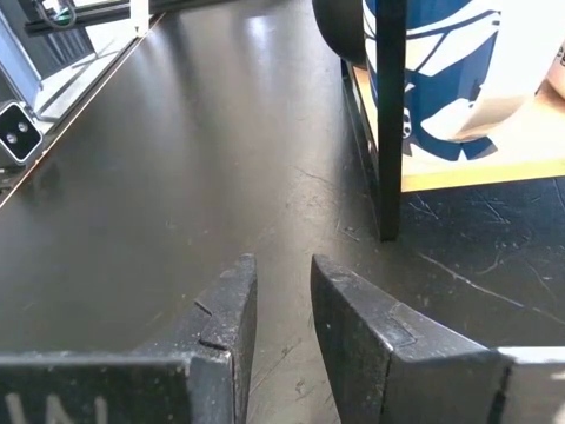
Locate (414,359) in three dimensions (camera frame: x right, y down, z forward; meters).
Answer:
(0.018, 0.020, 0.053)

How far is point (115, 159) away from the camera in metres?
0.325

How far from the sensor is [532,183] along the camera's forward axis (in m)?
0.235

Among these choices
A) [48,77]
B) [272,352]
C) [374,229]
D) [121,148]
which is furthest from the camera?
[48,77]

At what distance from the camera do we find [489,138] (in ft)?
0.607

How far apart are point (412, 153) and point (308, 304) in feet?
0.298

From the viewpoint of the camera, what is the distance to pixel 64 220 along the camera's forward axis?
27.5cm

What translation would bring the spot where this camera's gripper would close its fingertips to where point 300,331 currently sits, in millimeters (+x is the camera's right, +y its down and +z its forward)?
(6, 39, 78)

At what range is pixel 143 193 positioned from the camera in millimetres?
284

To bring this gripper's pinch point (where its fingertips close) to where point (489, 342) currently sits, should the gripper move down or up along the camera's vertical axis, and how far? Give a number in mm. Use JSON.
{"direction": "down", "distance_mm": 38}

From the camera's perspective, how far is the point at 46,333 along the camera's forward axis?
0.672ft

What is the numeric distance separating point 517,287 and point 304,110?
0.213 meters

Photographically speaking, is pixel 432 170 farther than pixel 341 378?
Yes

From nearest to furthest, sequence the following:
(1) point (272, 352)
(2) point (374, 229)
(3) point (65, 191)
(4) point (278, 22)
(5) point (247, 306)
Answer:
(5) point (247, 306) < (1) point (272, 352) < (2) point (374, 229) < (3) point (65, 191) < (4) point (278, 22)

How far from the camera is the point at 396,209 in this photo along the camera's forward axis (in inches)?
7.95

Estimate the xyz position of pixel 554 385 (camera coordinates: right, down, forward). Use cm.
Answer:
(2.6, 1.6, 3.8)

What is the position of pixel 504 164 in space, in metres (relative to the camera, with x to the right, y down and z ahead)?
(0.107, -0.023, 0.192)

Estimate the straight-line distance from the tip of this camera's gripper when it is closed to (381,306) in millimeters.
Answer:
39

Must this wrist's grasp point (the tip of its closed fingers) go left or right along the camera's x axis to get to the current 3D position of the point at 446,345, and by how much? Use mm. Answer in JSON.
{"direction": "right", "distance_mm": 22}

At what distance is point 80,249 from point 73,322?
0.059 metres

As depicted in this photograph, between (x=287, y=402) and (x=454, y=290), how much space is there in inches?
3.82

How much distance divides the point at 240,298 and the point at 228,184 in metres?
0.205

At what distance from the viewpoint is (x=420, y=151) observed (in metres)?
0.189

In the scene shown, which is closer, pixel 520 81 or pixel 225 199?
pixel 520 81

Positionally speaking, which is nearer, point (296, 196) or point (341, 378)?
point (341, 378)

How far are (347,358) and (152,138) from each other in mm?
309

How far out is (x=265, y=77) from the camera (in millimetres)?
394
